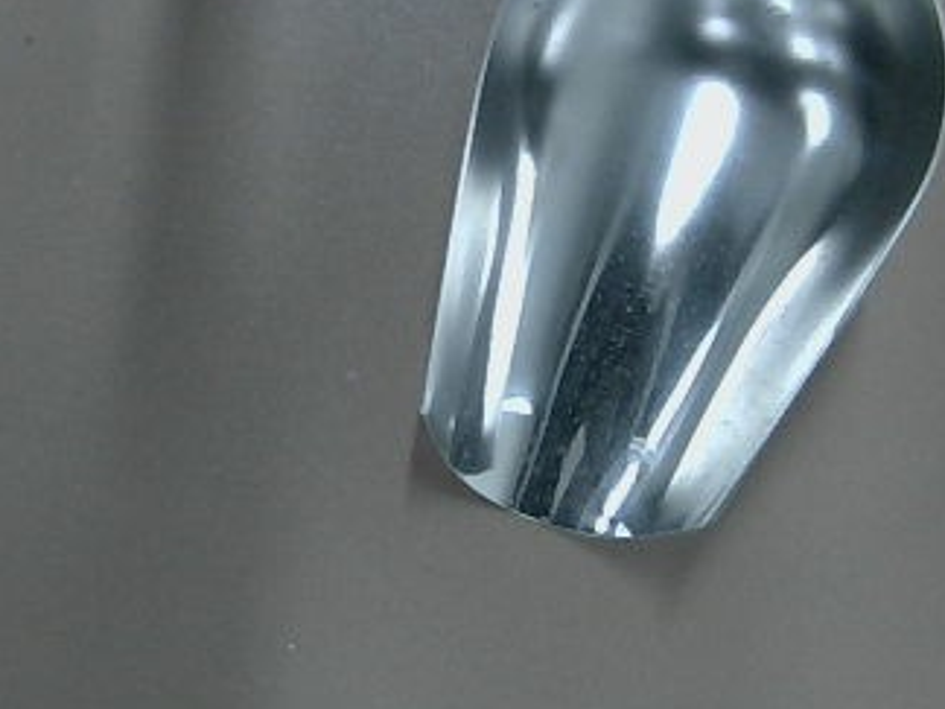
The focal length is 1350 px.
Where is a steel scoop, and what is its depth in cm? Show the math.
Location: (707, 115)
Endpoints: (491, 49), (930, 159)
Size in pixels = sqrt((930 - 491)^2 + (159 - 49)^2) = 453 px
Real size ≈ 9.5 cm
Distance from the camera = focal length * real size / size in pixels = 1350 * 9.5 / 453 = 28.3 cm
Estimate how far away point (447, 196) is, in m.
0.32
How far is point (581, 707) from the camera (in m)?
0.31
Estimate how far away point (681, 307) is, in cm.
28.9
